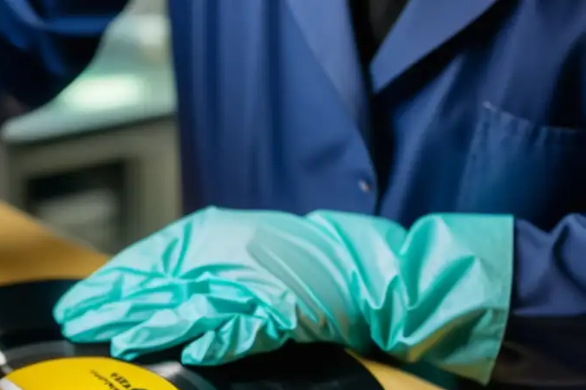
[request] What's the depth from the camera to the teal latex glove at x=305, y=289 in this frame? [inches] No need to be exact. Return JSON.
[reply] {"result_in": 33}
